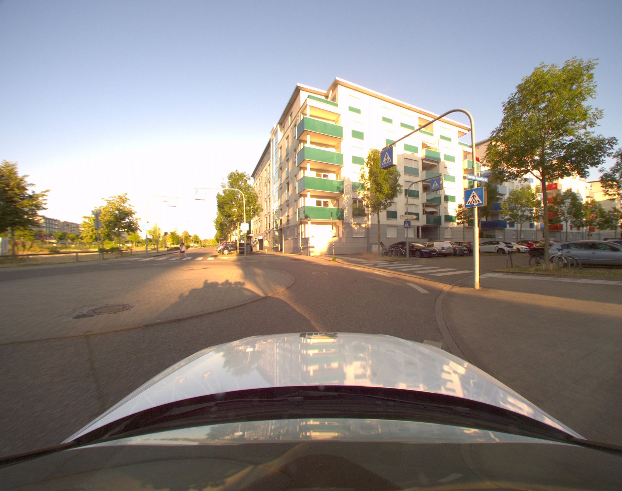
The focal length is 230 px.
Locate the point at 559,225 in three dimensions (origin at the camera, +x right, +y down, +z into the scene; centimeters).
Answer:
(5020, -378, 4785)

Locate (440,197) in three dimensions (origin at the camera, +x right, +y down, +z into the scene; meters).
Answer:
(16.75, -6.11, 31.02)

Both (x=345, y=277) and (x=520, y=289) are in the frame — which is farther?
(x=345, y=277)

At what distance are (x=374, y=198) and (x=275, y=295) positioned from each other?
13979 millimetres

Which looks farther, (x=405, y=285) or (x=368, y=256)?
(x=368, y=256)

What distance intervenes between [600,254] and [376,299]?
13.6 m

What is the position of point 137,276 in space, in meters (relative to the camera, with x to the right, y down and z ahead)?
(-8.10, 1.44, 10.62)

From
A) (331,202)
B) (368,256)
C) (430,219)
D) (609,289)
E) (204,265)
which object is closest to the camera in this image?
(609,289)

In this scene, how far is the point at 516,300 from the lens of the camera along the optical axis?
5842 millimetres

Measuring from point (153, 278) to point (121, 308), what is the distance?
4909 millimetres

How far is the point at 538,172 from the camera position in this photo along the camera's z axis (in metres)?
10.2

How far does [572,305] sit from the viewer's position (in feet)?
16.7

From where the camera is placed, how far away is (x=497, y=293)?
270 inches

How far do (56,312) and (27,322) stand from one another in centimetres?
60

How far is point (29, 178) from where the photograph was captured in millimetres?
16109

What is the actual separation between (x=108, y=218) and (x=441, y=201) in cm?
3901

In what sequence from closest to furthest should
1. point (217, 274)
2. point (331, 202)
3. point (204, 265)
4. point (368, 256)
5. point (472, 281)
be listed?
point (472, 281)
point (217, 274)
point (204, 265)
point (368, 256)
point (331, 202)

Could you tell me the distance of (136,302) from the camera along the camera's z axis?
6034 mm

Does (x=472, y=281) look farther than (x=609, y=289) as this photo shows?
Yes

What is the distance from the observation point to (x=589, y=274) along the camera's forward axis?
29.8ft

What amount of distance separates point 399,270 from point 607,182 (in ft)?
62.6

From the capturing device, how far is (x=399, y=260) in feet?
58.9

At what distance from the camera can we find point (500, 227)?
37.8 m
